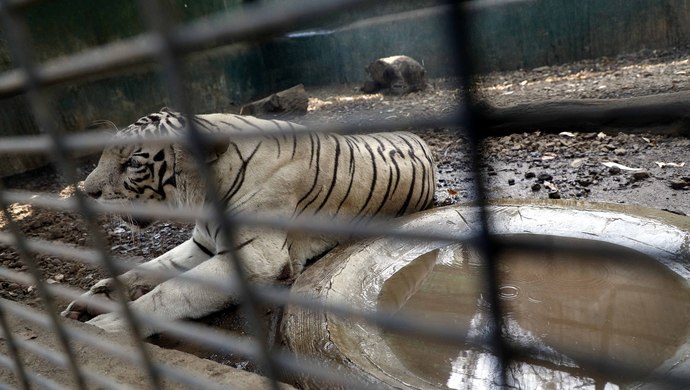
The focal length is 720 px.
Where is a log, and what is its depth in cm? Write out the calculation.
Position in the image: (279, 103)
Opposite edges: (240, 111), (308, 97)
Span in pixels = √((308 - 240)² + (111 - 97)²) = 69 px
Physical span ≈ 45.7 cm
Distance = focal length · physical span / span in pixels = 720 · 45.7 / 69 = 476.9 cm
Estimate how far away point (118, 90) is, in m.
5.502
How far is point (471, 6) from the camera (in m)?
1.014
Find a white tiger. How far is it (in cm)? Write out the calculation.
Position in the image: (248, 190)
Opposite edges: (62, 313), (428, 154)
Span in pixels = √((428 - 62)² + (313 - 154)²) = 399 px
Physical span ≈ 148.8 cm
Distance = focal length · physical span / span in pixels = 720 · 148.8 / 399 = 268.5 cm
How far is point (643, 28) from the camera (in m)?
5.816
